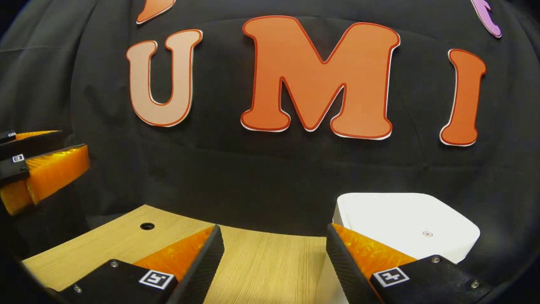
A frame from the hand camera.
Tell me how far into the scene the point at (198, 148) sits, measured from the camera. I need it in metres. Return JSON.

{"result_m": 0.526}

Tell me how far into the scene the point at (427, 51) sits, measured from the camera. I need it in metres. Return JSON.

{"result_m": 0.311}

Tell me how far into the scene the point at (127, 114) sits, measured from the camera. I need it in metres. Return JSON.

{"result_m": 0.521}

Tell me how far into the scene the point at (356, 114) sits, measured from the camera. I need it in metres. Return JSON.

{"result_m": 0.412}

Tell me how far into the scene the point at (196, 43) sits, measured from the camera. I need it in metres. Return JSON.

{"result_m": 0.394}

Tell me how far into the scene the point at (113, 194) sits, measured from the camera. I need it in metres. Return JSON.

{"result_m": 0.561}

How far does the camera sit from the point at (399, 130), in metres? Return JSON.

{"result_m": 0.408}

Please compute the straight-line distance between the point at (196, 43) and the point at (427, 51). I need it in metres. Return JSON.

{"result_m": 0.554}

